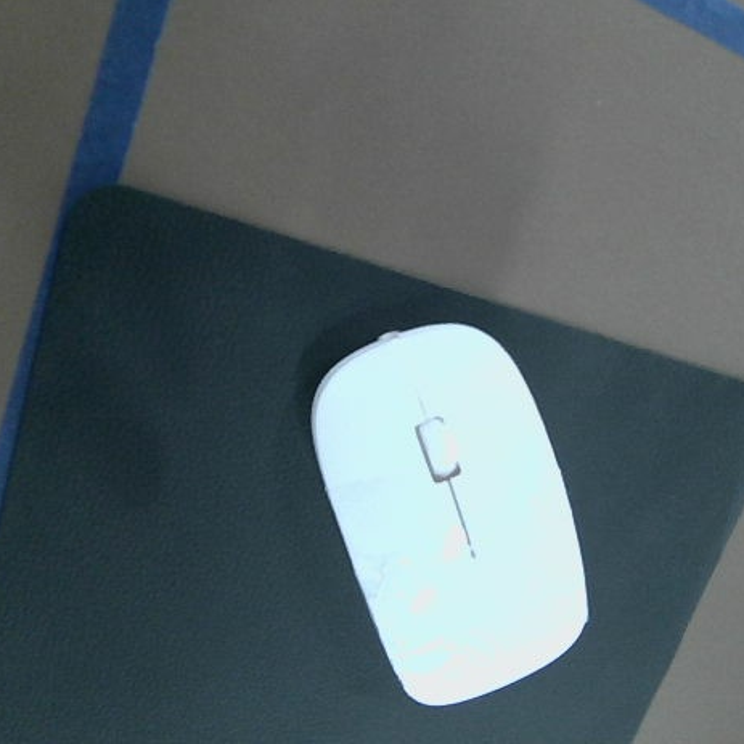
To fit around the mouse at pixel <437, 461>, the fingers should spread 6 cm.
Seen from the camera, the mouse at pixel <437, 461> lies at a depth of 20 cm.
